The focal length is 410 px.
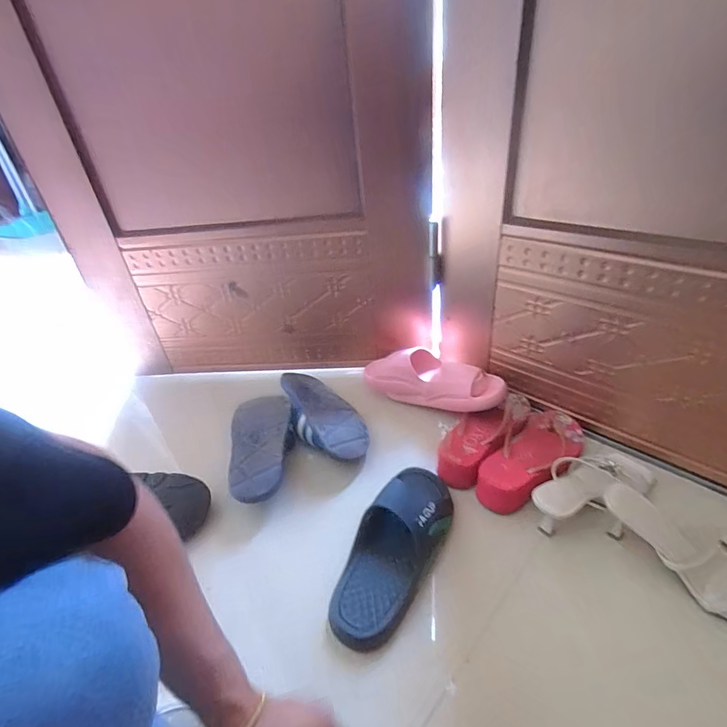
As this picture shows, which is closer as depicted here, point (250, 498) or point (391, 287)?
point (250, 498)

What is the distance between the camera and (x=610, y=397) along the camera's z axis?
0.67 metres

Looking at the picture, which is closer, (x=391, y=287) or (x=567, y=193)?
(x=567, y=193)

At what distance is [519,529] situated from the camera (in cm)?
58.6

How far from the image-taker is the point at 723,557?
0.48m

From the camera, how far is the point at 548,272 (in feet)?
2.09

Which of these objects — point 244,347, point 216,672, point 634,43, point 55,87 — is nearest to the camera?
point 216,672

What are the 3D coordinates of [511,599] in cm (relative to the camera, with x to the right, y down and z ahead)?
(19.0, 30.2, 52.8)

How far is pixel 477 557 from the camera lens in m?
0.57

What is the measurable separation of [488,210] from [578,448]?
0.55 metres

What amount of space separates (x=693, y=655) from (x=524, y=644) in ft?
0.57

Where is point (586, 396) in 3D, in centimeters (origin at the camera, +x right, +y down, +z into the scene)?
(37.9, 5.6, 70.0)

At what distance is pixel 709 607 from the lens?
47.3 cm

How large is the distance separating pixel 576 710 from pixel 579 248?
22.16 inches

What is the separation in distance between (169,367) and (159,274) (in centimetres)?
23.5

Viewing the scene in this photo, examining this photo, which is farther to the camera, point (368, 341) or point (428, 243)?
point (368, 341)

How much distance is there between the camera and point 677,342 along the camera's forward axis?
559mm

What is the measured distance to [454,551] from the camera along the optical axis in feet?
1.88

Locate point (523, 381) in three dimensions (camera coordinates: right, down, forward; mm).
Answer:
(303, 35, 784)

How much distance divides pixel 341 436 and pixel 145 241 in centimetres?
55.9

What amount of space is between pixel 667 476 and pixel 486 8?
746 mm

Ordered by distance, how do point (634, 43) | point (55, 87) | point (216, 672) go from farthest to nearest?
point (55, 87)
point (634, 43)
point (216, 672)

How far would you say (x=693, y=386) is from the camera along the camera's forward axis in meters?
0.57
